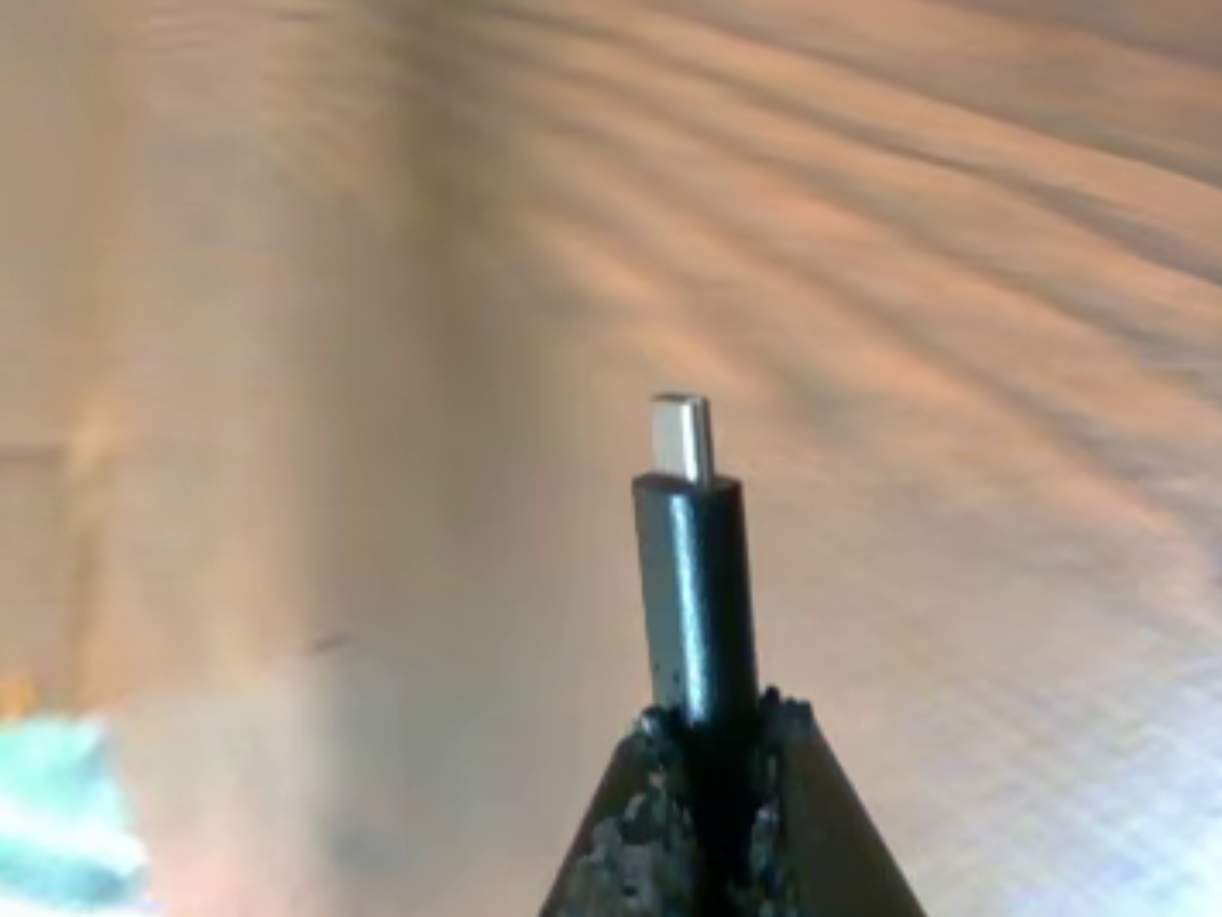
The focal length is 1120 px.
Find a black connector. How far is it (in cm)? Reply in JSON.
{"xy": [691, 599], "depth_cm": 8.9}
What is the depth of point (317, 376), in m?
0.386
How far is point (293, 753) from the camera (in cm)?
41.3
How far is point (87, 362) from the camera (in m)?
0.748
